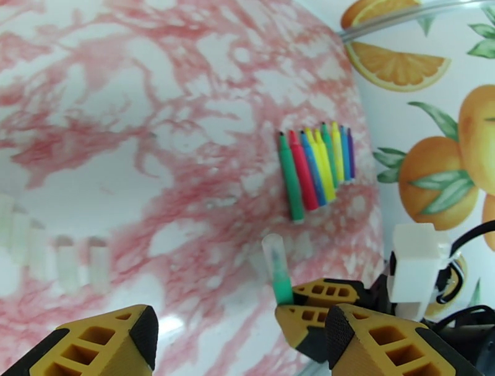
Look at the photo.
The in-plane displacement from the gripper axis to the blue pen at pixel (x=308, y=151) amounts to 9.7 cm to the right and 3.7 cm down.
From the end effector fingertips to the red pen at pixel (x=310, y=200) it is 29.6 cm.
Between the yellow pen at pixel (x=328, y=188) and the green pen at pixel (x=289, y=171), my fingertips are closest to the green pen.
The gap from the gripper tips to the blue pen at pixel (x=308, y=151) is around 32.0 cm.
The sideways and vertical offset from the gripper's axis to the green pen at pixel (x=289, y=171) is 6.1 cm to the right and 4.9 cm down.
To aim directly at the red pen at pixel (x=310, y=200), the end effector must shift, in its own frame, down.
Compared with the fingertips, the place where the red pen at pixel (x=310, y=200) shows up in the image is higher.
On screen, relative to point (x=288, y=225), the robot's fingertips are lower.
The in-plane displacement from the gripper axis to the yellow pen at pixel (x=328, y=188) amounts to 13.7 cm to the right and 9.7 cm down.
